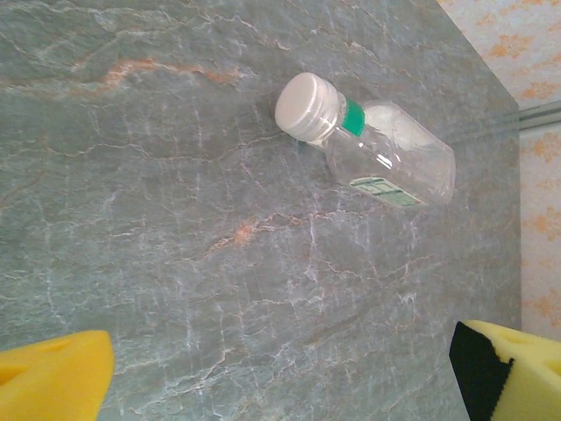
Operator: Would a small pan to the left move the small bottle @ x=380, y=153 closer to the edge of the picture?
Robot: Yes
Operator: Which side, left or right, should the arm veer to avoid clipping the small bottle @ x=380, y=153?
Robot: Left
